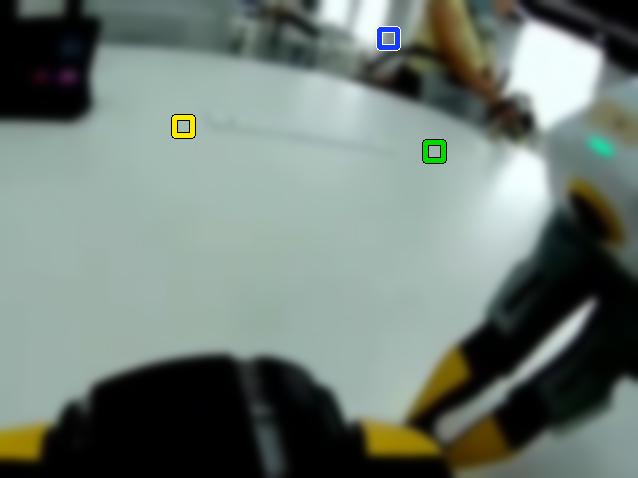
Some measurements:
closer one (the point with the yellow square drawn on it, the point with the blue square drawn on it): The point with the yellow square drawn on it
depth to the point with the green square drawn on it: 759 millimetres
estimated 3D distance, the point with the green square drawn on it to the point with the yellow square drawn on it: 523 millimetres
